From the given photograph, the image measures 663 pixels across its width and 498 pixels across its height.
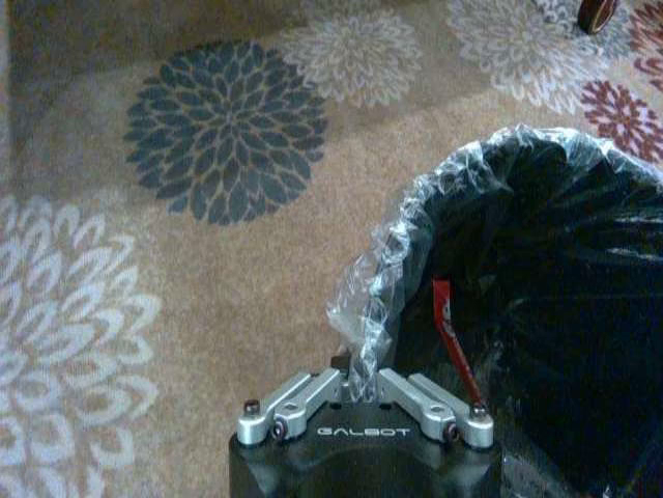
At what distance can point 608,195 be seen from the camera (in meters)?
0.214

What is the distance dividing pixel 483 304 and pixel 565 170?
0.110m

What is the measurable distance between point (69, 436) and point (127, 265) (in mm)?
182

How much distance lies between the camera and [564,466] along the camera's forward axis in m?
0.266

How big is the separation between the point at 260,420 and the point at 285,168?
0.520 meters

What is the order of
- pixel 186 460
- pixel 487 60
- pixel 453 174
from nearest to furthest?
pixel 453 174 < pixel 186 460 < pixel 487 60

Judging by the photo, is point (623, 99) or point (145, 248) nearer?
point (145, 248)

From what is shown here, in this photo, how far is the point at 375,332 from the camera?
16.5cm

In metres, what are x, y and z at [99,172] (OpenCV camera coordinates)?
(-0.395, -0.100, 0.558)

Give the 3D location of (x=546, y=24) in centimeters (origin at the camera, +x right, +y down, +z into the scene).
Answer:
(58.1, -47.1, 92.1)

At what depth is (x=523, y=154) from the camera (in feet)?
0.683

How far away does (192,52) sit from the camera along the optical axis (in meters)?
0.695

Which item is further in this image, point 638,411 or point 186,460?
point 186,460

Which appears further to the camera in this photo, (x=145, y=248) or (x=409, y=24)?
(x=409, y=24)

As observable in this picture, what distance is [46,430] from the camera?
0.410 m

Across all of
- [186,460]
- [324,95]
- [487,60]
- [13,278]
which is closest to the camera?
[186,460]

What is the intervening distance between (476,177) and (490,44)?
0.806m

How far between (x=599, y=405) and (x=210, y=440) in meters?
0.413

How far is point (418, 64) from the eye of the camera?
0.778 m

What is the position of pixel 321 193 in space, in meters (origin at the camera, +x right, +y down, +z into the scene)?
(-0.025, -0.079, 0.602)

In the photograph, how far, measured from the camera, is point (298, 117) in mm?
666

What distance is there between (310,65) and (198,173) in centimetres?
30.8

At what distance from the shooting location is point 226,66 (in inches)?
27.28
